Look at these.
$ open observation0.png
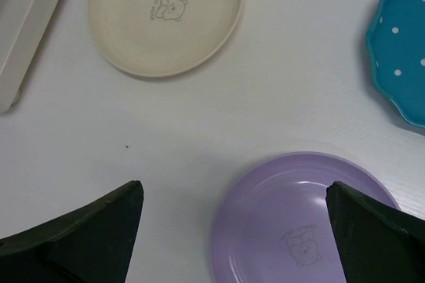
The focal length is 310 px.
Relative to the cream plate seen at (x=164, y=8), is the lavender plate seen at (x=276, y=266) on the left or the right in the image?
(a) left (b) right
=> b
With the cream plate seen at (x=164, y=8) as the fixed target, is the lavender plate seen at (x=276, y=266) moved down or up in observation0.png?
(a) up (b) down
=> a
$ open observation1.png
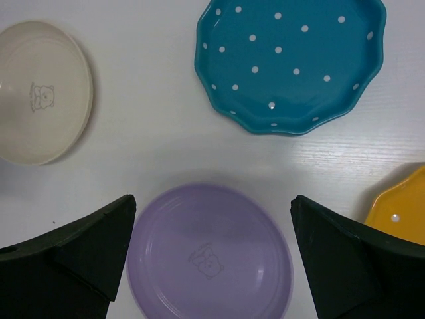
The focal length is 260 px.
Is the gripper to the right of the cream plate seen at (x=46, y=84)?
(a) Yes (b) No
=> a
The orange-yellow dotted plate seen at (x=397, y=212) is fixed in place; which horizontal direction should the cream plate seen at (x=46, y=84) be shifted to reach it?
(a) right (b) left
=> a
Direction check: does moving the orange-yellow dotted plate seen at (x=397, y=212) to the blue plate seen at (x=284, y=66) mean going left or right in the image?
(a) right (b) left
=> b
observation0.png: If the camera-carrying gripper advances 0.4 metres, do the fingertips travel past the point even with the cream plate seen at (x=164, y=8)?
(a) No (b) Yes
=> b
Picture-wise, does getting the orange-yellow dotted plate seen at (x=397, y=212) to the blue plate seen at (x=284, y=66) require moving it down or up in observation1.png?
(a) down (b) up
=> b
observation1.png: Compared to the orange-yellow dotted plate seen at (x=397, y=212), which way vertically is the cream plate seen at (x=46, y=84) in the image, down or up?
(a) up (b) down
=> a
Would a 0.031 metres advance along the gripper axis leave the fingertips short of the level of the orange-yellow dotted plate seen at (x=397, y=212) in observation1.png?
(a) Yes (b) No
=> a
